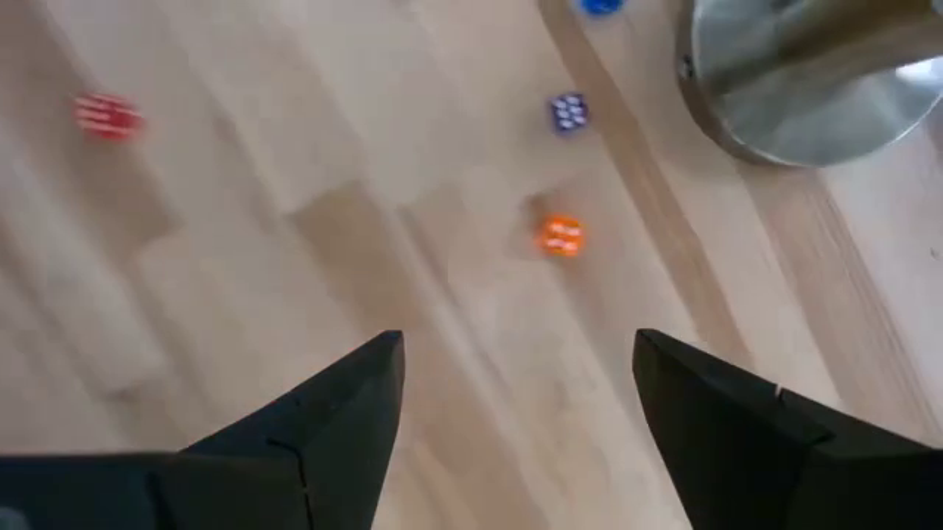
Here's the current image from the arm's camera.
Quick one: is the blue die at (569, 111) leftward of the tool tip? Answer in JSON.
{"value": false}
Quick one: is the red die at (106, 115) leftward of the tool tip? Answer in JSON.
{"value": true}
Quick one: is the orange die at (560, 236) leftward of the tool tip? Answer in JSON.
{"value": false}
